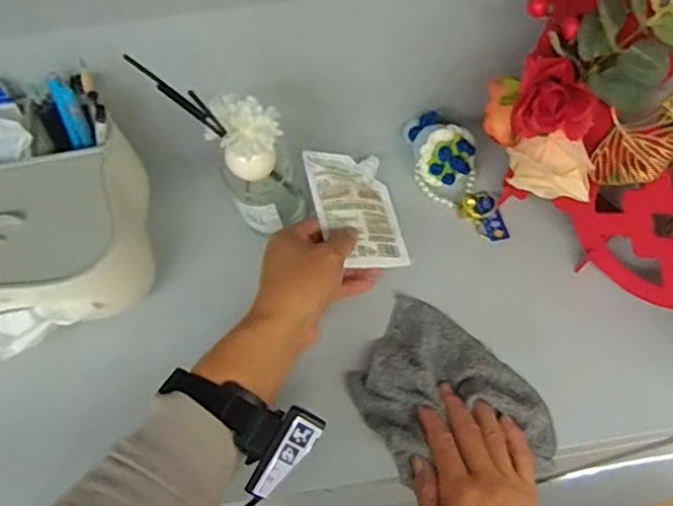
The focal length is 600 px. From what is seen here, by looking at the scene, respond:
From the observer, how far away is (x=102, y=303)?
0.508 meters

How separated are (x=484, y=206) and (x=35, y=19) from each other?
379mm

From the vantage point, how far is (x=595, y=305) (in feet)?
1.875

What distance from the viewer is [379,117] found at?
0.587 m

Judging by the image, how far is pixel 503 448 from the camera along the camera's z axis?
455mm

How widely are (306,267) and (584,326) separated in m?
0.300

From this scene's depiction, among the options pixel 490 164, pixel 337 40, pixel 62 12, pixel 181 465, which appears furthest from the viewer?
pixel 490 164

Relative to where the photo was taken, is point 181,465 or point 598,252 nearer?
point 181,465

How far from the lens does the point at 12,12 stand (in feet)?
1.517

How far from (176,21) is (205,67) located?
0.047 m

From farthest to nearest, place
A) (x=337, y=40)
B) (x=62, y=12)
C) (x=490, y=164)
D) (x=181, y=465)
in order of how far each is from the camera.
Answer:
(x=490, y=164)
(x=337, y=40)
(x=62, y=12)
(x=181, y=465)

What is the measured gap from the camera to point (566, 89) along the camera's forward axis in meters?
0.425

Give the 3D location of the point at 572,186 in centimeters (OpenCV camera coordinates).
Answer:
(17.8, -5.0, 44.4)

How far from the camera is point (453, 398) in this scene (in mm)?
480

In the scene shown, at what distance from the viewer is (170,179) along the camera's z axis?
636 mm

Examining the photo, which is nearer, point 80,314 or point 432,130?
point 80,314

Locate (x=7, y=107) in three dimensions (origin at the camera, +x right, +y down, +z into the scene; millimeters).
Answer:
(-246, -107, 505)

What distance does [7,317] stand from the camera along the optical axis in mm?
495

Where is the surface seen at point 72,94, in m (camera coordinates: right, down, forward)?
(-0.198, -0.118, 0.502)

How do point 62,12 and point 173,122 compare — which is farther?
point 173,122

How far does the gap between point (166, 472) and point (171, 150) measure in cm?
33.2

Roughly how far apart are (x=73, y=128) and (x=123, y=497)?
0.299 metres

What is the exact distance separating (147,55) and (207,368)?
0.841ft
